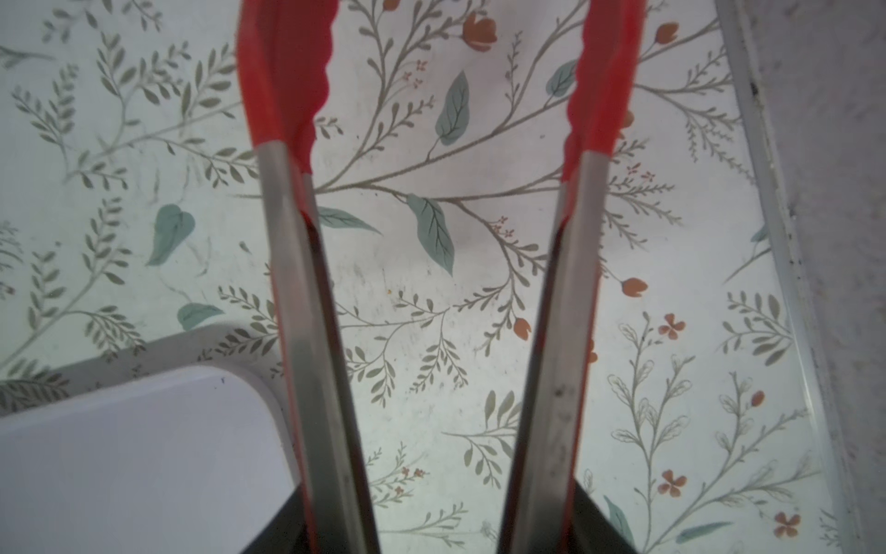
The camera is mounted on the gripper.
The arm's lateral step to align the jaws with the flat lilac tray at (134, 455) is 15.1 centimeters to the left.
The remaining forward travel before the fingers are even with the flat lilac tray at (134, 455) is 3.9 centimeters.
